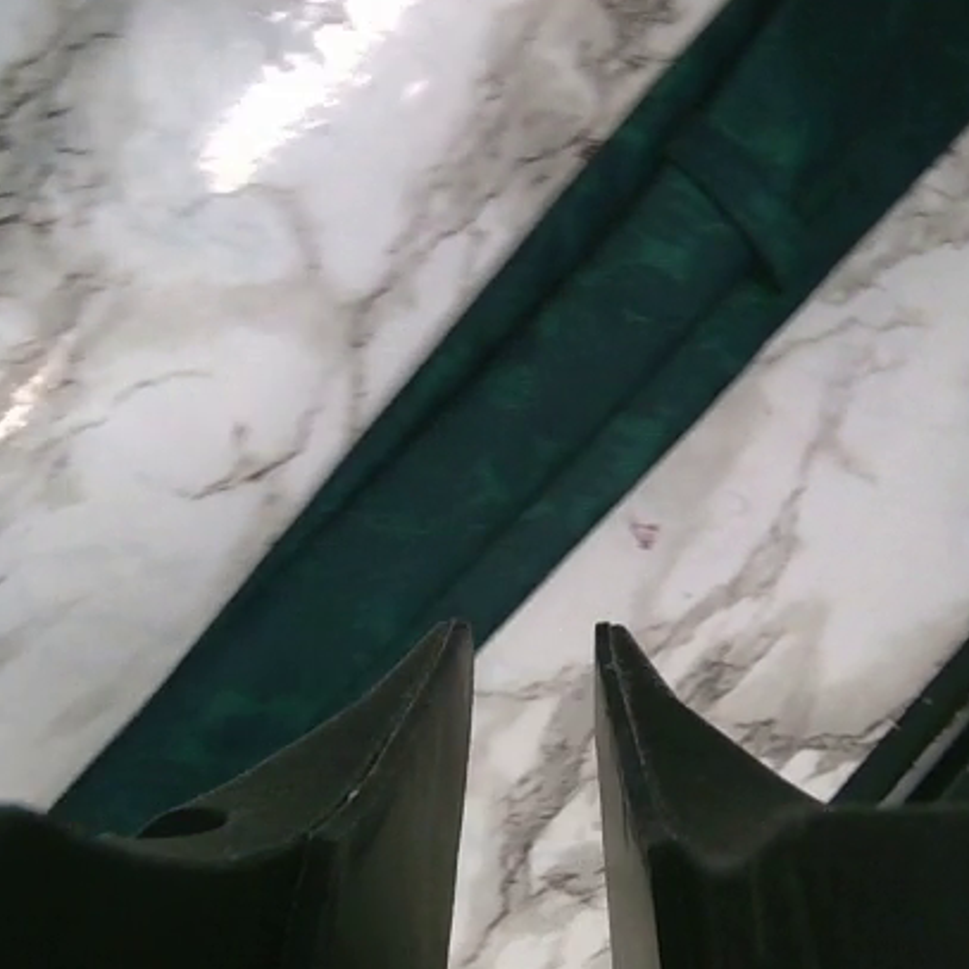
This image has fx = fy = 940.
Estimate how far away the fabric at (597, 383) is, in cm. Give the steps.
Real size ~ 5.9 cm
Edges: (491, 284), (667, 448)
Apparent size = sqrt((667 - 491)**2 + (448 - 284)**2) = 241 px
Depth = focal length * real size / apparent size = 940 * 5.9 / 241 = 23.0 cm
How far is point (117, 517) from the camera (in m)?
0.201
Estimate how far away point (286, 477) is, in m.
0.212
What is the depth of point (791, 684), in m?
0.273
